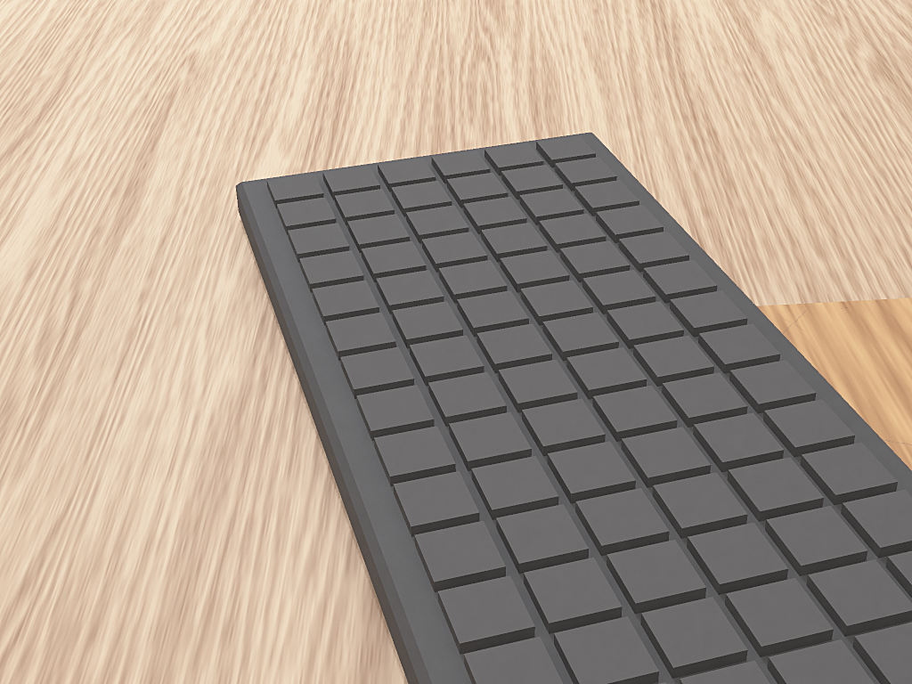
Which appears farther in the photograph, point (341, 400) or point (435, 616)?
point (341, 400)

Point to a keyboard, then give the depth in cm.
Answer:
(577,431), 33.7 cm

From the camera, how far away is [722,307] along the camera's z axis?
15.15 inches

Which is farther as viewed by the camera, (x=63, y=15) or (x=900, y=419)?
(x=63, y=15)

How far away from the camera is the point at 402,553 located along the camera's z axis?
30.5 centimetres

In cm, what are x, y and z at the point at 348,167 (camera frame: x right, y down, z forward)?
(-3.7, -6.0, 47.4)

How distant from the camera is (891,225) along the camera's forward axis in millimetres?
460

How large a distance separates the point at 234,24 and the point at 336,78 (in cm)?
8.7

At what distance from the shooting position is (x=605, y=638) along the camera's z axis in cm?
27.8

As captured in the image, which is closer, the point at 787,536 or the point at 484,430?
the point at 787,536

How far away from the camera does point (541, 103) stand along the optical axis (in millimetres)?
554

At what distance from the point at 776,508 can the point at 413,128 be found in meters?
0.270

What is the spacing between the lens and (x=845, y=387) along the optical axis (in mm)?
380

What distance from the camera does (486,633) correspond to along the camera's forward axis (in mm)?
279

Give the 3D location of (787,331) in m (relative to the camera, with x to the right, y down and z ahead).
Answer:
(0.097, -0.003, 0.405)

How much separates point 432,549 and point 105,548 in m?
0.084

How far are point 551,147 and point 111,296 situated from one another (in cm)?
15.7

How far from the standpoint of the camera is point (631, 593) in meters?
0.288
